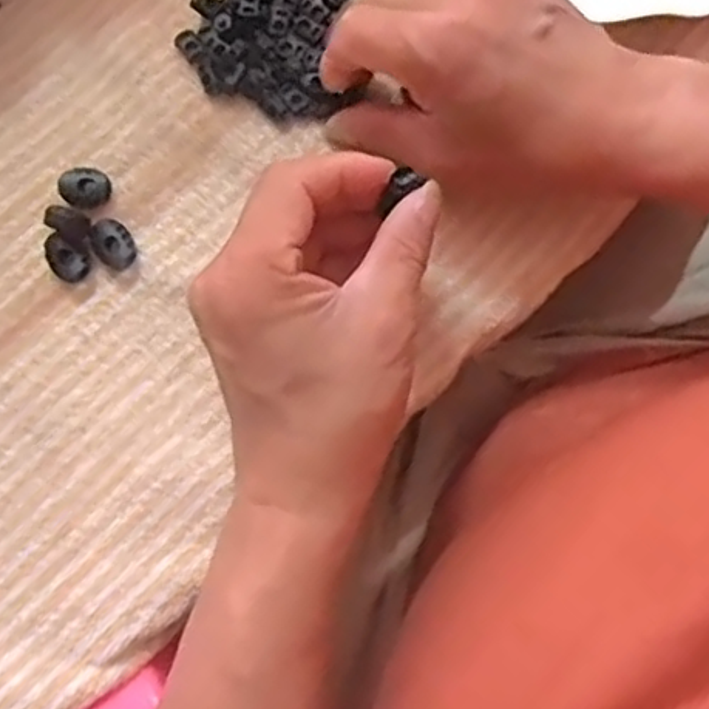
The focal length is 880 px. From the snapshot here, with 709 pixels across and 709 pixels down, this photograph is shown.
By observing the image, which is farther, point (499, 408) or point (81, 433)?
point (499, 408)

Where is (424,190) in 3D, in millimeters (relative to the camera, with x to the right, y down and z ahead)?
(25, -61, 325)

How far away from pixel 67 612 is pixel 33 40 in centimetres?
25.4

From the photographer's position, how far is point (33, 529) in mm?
366

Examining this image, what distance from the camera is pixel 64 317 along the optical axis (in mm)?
376

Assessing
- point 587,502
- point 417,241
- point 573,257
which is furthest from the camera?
point 573,257

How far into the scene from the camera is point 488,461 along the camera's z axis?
1.378ft

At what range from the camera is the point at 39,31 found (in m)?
0.388

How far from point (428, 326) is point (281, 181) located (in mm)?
111

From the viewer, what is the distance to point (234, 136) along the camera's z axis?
1.257 ft

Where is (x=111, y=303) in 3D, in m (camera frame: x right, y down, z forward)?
(-0.107, -0.023, 0.376)

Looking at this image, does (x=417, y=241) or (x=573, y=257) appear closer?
(x=417, y=241)

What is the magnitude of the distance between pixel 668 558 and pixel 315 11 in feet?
0.875

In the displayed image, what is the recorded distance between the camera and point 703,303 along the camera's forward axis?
0.435m

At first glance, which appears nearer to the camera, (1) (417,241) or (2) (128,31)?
(1) (417,241)

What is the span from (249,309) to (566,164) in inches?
5.36

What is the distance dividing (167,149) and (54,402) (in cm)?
12.2

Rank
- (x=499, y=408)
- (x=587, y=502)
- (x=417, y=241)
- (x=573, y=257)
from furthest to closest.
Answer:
1. (x=499, y=408)
2. (x=573, y=257)
3. (x=587, y=502)
4. (x=417, y=241)

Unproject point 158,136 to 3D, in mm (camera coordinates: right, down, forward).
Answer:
(-89, -99, 384)

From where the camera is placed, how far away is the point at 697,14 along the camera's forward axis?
37.3 cm

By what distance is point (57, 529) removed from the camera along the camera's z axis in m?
0.365

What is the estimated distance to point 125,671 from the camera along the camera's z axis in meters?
0.366

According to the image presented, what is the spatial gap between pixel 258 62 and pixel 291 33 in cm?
2.1
